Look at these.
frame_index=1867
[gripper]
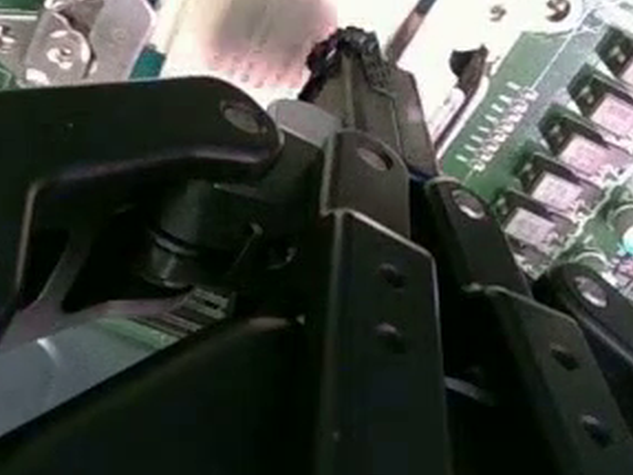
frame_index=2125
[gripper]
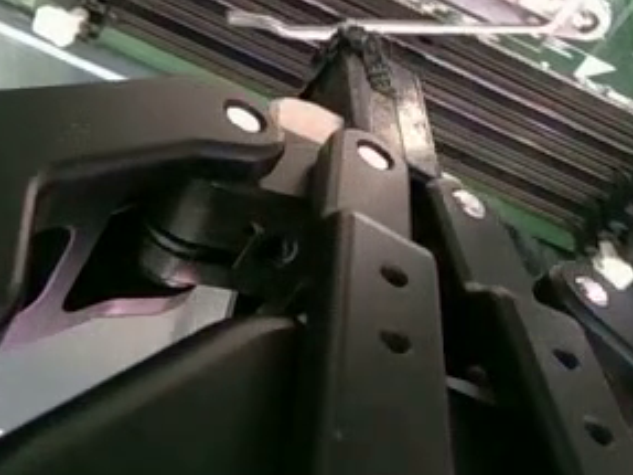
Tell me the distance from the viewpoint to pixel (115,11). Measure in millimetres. 204 mm
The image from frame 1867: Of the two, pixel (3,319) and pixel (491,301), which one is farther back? pixel (491,301)
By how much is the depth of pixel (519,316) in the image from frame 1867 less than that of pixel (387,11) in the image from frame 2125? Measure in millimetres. 96 mm
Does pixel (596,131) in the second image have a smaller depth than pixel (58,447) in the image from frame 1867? no
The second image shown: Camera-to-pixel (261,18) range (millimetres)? 203 mm
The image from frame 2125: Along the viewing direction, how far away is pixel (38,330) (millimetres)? 101 mm
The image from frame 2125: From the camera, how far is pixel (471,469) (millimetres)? 88 mm
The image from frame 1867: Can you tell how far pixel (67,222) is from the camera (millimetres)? 96 mm
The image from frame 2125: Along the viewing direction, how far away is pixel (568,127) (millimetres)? 212 mm
